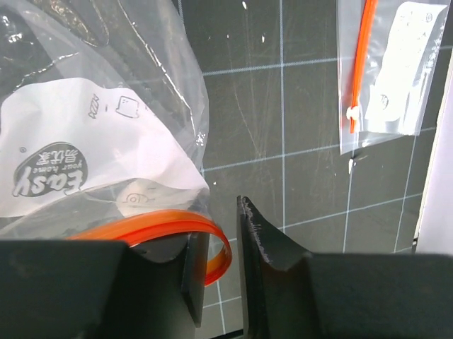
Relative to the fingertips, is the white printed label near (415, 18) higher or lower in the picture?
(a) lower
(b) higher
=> b
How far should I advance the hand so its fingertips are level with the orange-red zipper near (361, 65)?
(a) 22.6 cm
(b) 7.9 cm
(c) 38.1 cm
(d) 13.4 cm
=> a
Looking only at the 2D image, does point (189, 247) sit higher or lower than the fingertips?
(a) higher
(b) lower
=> b
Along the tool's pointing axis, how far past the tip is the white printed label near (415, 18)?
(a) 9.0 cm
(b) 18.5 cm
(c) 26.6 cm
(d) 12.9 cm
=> c
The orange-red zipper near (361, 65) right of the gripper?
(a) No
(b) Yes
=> b
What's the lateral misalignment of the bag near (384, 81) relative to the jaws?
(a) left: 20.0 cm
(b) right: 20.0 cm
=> b
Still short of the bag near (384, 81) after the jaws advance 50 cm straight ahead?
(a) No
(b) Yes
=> a
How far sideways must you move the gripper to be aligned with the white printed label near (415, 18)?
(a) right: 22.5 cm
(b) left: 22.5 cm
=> a
